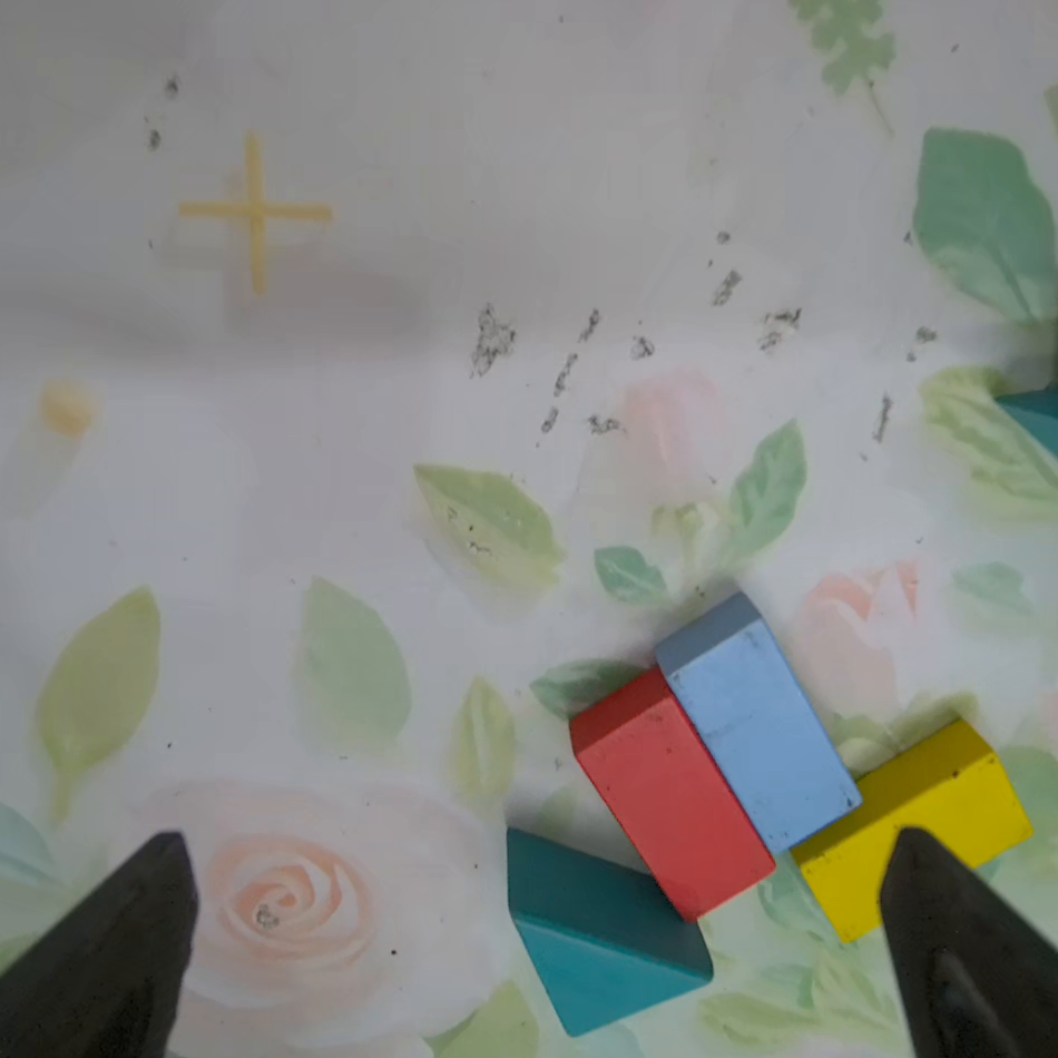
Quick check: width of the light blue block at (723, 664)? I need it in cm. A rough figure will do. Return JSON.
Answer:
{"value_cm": 3}
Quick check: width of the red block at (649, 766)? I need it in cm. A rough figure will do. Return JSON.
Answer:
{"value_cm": 3}
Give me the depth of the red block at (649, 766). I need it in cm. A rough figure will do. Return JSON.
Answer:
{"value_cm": 19}
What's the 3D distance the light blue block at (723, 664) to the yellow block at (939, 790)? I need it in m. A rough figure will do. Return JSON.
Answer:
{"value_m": 0.07}
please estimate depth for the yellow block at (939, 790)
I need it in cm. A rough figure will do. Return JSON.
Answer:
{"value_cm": 20}
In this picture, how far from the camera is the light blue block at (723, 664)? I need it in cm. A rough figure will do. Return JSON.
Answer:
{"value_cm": 19}
